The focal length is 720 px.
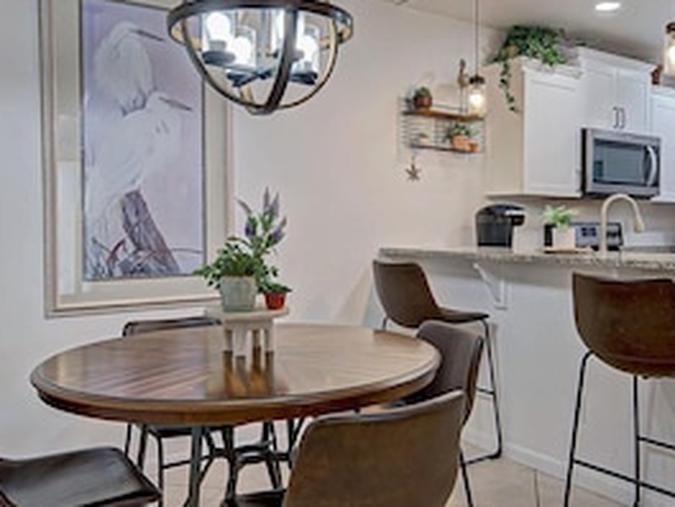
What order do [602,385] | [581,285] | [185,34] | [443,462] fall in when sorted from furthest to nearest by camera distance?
[602,385], [581,285], [185,34], [443,462]

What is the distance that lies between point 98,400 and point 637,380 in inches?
86.1

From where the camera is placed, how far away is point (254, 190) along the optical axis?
12.1 feet

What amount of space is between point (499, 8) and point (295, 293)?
2.12 meters

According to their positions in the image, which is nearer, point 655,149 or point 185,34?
point 185,34

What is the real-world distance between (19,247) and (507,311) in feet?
7.35

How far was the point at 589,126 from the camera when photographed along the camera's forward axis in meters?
4.86

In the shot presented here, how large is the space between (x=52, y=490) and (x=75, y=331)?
148cm

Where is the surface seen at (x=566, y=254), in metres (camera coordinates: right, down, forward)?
(1.00, 0.01, 3.16)

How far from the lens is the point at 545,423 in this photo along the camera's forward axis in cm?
330

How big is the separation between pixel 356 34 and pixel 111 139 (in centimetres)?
160

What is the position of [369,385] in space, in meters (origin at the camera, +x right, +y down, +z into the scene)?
(0.07, 0.30, 1.61)

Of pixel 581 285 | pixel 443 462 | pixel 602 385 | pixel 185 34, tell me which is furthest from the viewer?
pixel 602 385

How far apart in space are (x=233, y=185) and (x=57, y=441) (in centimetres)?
146

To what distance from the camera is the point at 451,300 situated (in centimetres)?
385

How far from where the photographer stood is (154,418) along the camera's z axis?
1.46 meters

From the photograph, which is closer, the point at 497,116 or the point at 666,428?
the point at 666,428

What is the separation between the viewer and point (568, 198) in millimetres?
4971

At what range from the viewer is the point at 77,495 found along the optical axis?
1.73 metres

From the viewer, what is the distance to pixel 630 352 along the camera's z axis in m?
2.36

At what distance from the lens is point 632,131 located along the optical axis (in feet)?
16.8

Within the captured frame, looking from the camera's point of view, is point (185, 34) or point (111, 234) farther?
point (111, 234)

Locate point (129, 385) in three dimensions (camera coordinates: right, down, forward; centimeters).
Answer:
(-47, 30, 160)
